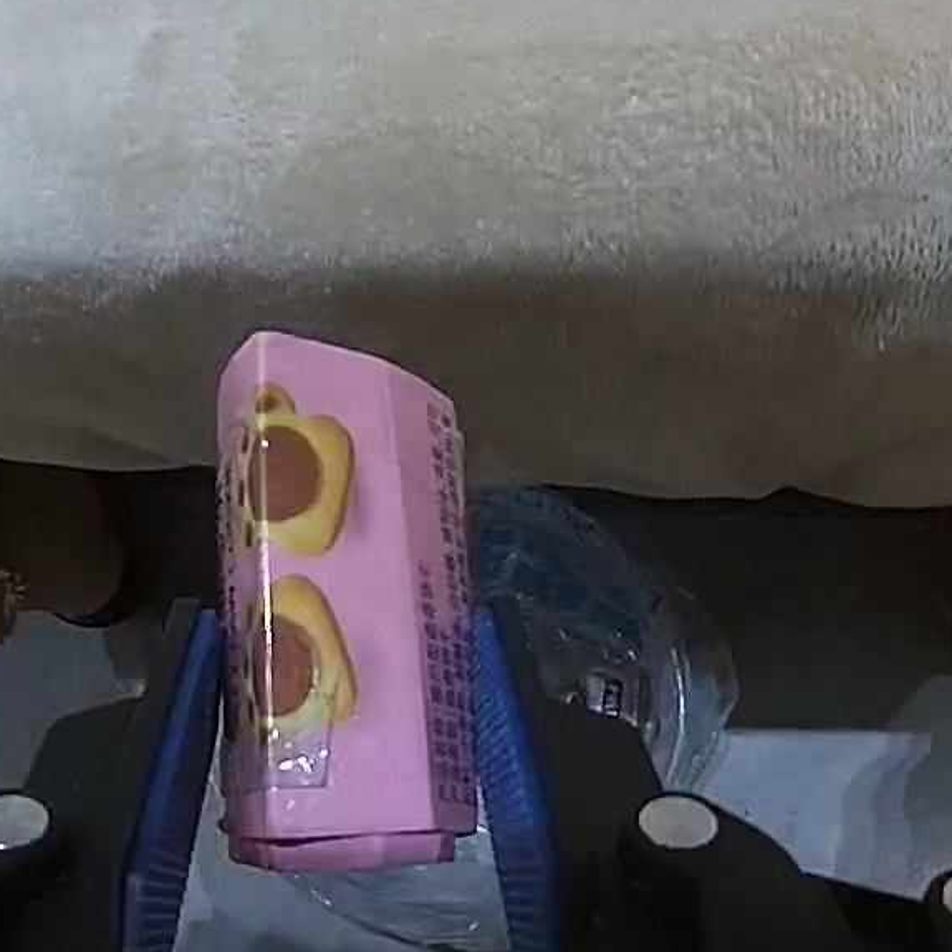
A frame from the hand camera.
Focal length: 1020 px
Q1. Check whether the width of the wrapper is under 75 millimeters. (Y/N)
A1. Y

